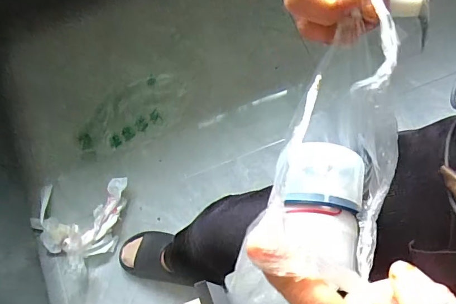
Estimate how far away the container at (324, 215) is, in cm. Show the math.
Opposite edges: (335, 143), (325, 264)
True size ~ 11.7 cm
Apparent size = sqrt((335 - 325)**2 + (264 - 143)**2) = 121 px
Focal length ~ 410 px
Depth = focal length * true size / apparent size = 410 * 11.7 / 121 = 39.6 cm
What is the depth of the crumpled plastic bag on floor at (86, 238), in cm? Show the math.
Opposite edges: (30, 220), (120, 220)
True size ~ 22.5 cm
Apparent size = 120 - 30 = 90 px
Depth = focal length * true size / apparent size = 410 * 22.5 / 90 = 102.5 cm
